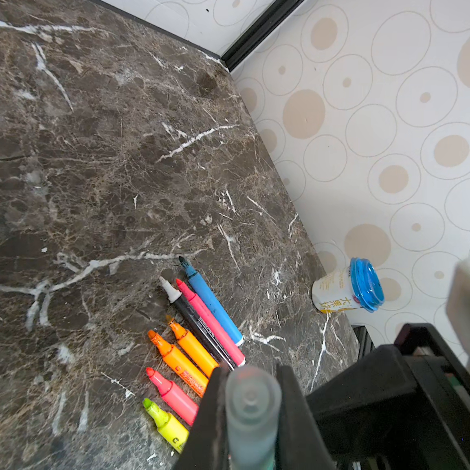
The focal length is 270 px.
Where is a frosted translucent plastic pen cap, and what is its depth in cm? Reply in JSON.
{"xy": [252, 391], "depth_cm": 7.4}
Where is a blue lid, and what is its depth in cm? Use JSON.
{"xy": [366, 285], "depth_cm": 47.6}
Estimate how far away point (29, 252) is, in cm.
20.8
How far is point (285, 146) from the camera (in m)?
0.697
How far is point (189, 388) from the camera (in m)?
0.268
